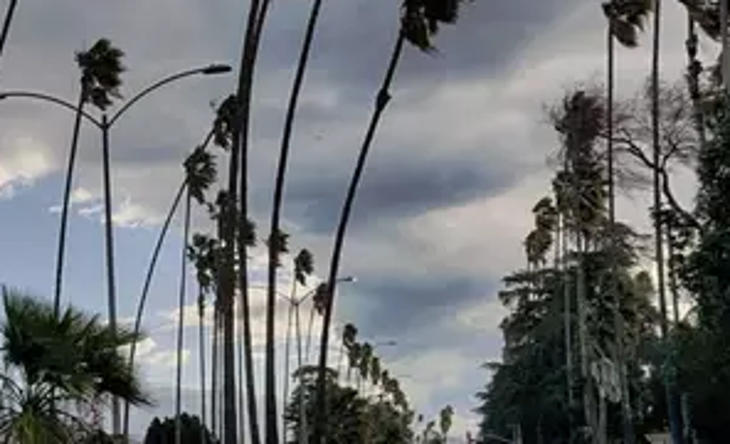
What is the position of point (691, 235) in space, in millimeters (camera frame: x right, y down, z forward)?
(9983, 402, 40436)

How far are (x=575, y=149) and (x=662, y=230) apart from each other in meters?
13.7

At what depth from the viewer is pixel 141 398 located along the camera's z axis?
70.7 feet

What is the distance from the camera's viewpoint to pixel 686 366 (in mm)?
46181

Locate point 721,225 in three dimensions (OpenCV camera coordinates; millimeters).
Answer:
(9748, 89, 36223)

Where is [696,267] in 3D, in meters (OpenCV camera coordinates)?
(9.30, 1.27, 37.15)

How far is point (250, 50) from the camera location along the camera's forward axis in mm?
36538

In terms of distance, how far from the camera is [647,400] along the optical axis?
227ft

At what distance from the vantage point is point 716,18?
4307 centimetres

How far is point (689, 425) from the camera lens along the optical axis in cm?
5267

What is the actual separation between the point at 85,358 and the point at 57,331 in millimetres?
708

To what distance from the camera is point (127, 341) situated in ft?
71.0

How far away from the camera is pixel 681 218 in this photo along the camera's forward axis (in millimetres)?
41165

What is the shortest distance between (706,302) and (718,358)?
6.11m

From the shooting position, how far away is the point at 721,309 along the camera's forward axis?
121ft
